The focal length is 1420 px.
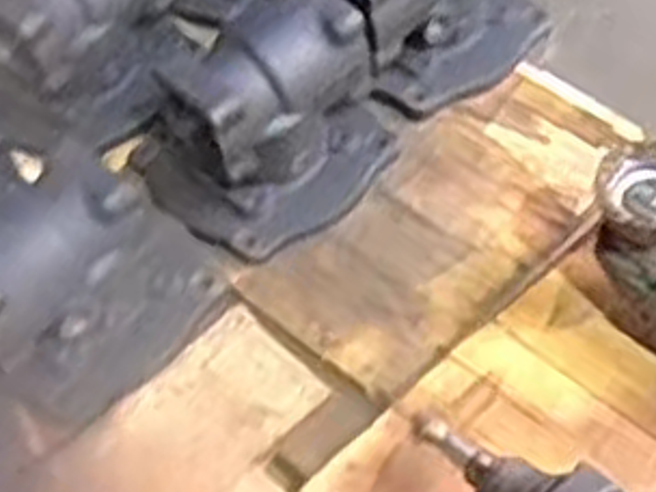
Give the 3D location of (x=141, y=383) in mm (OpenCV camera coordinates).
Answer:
(-115, 85, 888)

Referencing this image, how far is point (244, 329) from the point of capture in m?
0.898

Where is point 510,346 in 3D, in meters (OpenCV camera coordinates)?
(0.113, 0.062, 0.875)

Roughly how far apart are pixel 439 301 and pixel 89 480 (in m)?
0.239

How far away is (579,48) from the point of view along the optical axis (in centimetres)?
116.8

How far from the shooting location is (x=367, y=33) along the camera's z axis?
925 millimetres

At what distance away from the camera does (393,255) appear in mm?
923

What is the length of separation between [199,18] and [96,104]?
0.353 feet

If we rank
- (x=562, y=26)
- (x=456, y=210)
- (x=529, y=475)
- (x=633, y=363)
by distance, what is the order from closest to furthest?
(x=529, y=475) < (x=633, y=363) < (x=456, y=210) < (x=562, y=26)

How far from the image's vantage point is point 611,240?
82.3 centimetres

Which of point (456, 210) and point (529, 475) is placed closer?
point (529, 475)

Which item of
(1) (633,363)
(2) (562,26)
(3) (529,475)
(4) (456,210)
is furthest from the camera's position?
(2) (562,26)

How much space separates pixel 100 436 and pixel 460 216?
0.270 m

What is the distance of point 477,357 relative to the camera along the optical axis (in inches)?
34.39

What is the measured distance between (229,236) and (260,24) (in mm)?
138

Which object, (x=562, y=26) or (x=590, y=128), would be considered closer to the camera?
(x=590, y=128)

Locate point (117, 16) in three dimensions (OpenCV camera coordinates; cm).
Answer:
(-14.3, -15.7, 99.2)

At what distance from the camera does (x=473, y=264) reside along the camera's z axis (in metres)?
0.911

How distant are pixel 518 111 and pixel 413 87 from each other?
0.250 feet

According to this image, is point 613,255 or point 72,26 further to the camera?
point 72,26

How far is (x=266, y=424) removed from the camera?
856 millimetres

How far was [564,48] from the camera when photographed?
116.5 cm

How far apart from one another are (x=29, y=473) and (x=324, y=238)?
0.237 meters
